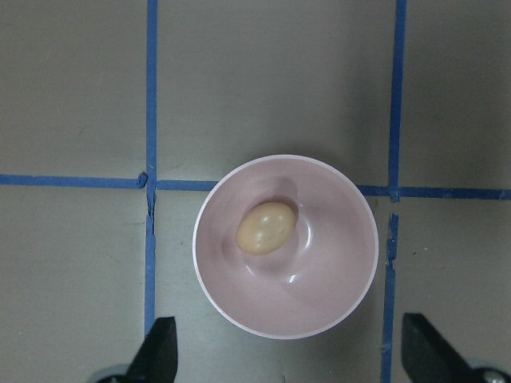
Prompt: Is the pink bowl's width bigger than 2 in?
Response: Yes.

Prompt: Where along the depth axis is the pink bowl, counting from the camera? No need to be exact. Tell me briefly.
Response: The camera is 14 in from the pink bowl.

